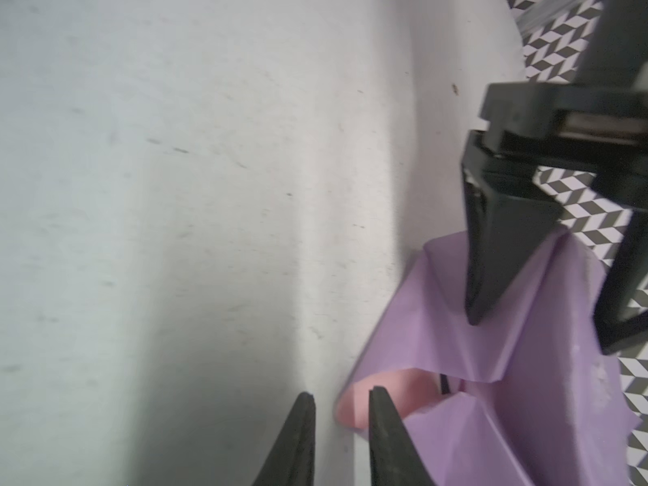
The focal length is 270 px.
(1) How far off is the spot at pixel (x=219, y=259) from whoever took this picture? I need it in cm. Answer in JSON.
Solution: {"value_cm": 9.2}
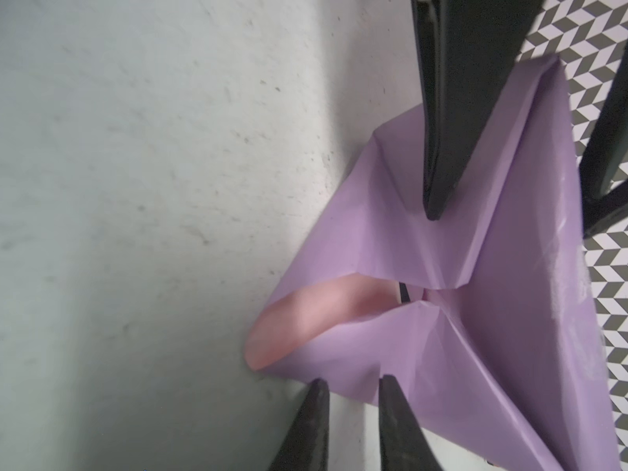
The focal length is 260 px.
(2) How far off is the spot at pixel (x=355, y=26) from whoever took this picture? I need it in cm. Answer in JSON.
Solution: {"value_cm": 14.2}
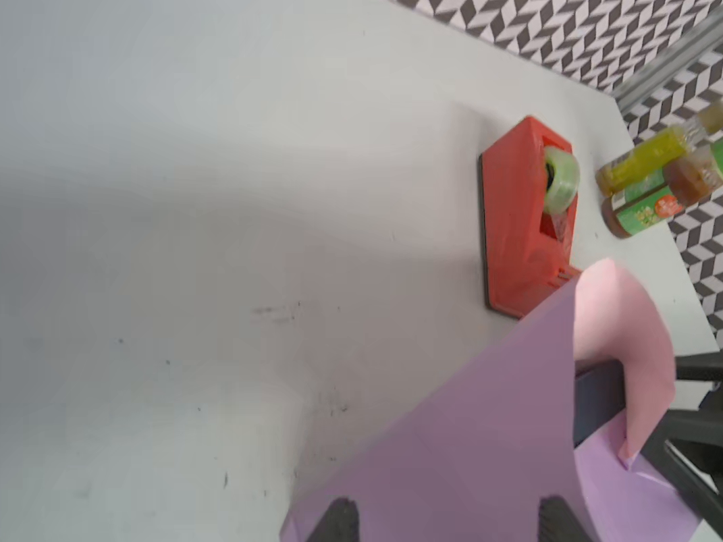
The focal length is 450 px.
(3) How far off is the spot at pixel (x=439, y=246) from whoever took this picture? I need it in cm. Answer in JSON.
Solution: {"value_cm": 36.8}
